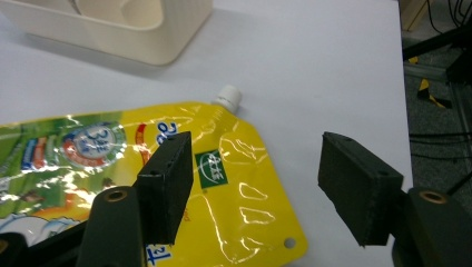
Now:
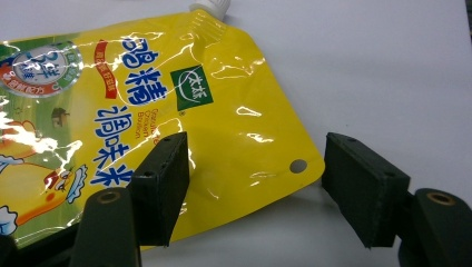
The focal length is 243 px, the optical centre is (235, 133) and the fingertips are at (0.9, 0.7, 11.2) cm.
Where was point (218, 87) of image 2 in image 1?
[231, 170]
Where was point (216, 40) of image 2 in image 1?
[230, 130]
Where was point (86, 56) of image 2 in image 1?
[129, 135]
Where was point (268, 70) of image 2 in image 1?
[269, 159]
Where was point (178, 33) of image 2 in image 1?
[201, 122]
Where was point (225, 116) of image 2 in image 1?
[237, 196]
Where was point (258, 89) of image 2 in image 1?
[261, 175]
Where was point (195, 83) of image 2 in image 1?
[213, 165]
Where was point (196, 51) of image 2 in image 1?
[214, 138]
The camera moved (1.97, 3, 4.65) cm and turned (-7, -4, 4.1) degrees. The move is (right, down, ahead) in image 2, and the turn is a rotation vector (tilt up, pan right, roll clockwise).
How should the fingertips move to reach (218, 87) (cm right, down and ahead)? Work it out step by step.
In image 1: (231, 170)
Lens distortion: small
With the camera's turn undone = (231, 170) rotated by (7, 4, -4.1) degrees = (250, 140)
Parallax in y = 140 - 87 = 53 px
Pixels from centre = 140 - 133 = 7 px
Depth = (focal length * move down - pixels from centre * move ahead) / parallax = (243 * 3 - 7 * 4.65) / 53 = (729 - 32.55) / 53 = 696.45 / 53 = 13.1 cm
Right of the camera = (x - centre x) * depth / focal length = (218 - 235) * 13.1 / 243 = -0.9 cm
Down from the camera = (y - centre y) * depth / focal length = (87 - 133) * 13.1 / 243 = -2.5 cm
From the fingertips = (right, down, depth) - fingertips = (-0.9, -2.5, 13.1) - (0.9, 0.7, 11.2) = (-1.8, -3.2, 1.9) cm
Between the fingers? no
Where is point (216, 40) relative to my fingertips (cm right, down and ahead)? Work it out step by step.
In image 1: (230, 130)
Lens distortion: small
With the camera's turn undone = (230, 130) rotated by (7, 4, -4.1) degrees = (246, 100)
Parallax in y = 100 - 40 = 60 px
Pixels from centre = 100 - 133 = -33 px
Depth = (focal length * move down - pixels from centre * move ahead) / parallax = (243 * 3 - (-33) * 4.65) / 60 = (729 - (-153.45)) / 60 = 882.45 / 60 = 14.7 cm
Right of the camera = (x - centre x) * depth / focal length = (216 - 235) * 14.7 / 243 = -1.1 cm
Down from the camera = (y - centre y) * depth / focal length = (40 - 133) * 14.7 / 243 = -5.6 cm
From the fingertips = (right, down, depth) - fingertips = (-1.1, -5.6, 14.7) - (0.9, 0.7, 11.2) = (-2.0, -6.3, 3.5) cm
Between the fingers? no
